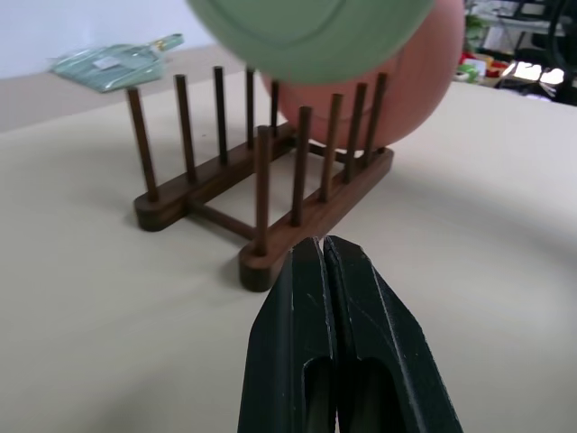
* **pink plate in frame:** Yes.
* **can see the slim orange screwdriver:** No.
* **the spot at pixel (293,32) camera distance:** 214mm.
